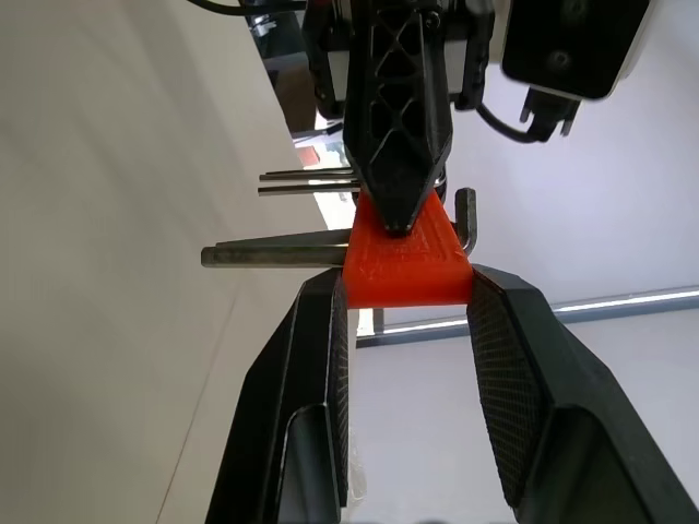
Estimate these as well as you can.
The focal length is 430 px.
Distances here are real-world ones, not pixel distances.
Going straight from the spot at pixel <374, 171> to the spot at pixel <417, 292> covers 3 cm.
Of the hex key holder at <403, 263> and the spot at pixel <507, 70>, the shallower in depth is the hex key holder at <403, 263>.
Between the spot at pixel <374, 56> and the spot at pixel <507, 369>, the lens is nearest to the spot at pixel <507, 369>.
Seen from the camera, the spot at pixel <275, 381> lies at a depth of 6 cm.
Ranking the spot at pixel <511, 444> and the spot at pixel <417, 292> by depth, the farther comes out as the spot at pixel <417, 292>.
